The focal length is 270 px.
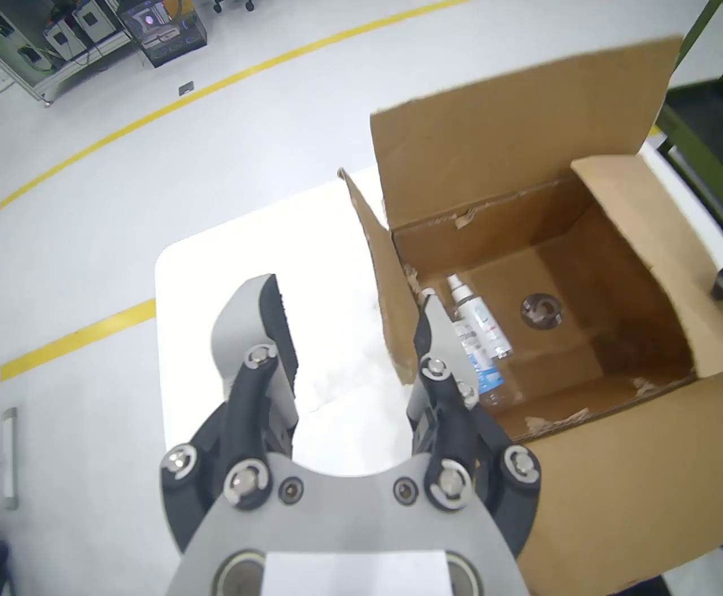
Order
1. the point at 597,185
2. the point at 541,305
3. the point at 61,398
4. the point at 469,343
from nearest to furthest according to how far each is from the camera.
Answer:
1. the point at 597,185
2. the point at 469,343
3. the point at 541,305
4. the point at 61,398

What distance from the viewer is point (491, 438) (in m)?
0.07

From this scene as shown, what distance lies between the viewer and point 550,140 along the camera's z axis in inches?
9.92

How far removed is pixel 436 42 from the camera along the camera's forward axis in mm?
1553

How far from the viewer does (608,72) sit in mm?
208

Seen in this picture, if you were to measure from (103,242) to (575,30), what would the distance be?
3056 mm

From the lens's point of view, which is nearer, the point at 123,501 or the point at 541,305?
the point at 541,305

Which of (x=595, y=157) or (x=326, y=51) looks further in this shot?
(x=326, y=51)

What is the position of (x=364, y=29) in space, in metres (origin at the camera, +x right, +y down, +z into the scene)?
(0.078, -1.826, 1.702)

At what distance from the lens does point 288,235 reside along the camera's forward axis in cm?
51.5

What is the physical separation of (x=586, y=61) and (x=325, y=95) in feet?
5.63

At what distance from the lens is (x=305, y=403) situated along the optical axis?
413mm

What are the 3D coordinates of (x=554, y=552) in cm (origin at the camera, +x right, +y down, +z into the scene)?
(15.1, 18.7, 18.1)

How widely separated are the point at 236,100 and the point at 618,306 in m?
2.13

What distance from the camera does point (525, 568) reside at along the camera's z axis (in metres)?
0.18

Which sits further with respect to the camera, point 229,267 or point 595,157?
point 229,267

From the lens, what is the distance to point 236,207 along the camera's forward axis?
136.7cm

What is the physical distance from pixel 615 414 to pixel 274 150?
167.9 centimetres

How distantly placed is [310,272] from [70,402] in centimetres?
149.1

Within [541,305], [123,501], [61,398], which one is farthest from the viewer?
[61,398]

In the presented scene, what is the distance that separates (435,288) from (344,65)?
1867 millimetres

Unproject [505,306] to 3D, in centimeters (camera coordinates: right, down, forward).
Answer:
(23.3, 0.7, 40.7)

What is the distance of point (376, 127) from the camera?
8.52 inches
